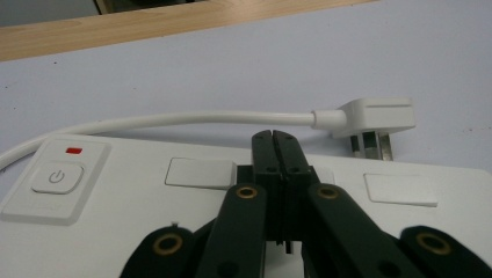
Q1. Measuring sideways from the power strip, which edge of the frame, left or right, could a ruler reach in the shortest distance?
A1. Left.

Q2. Is the power strip lost if only the right half of the frame is kept?
A2. Yes.

